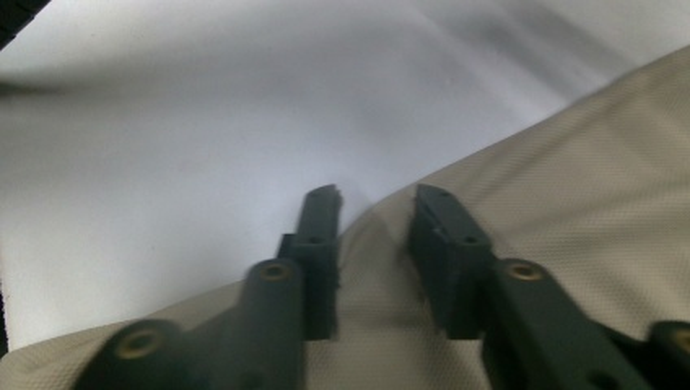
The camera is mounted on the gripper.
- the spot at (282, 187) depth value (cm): 12.8
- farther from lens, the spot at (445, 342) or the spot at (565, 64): spot at (565, 64)
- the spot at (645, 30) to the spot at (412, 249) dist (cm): 15.5
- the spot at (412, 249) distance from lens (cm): 9.7
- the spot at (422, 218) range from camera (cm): 9.0
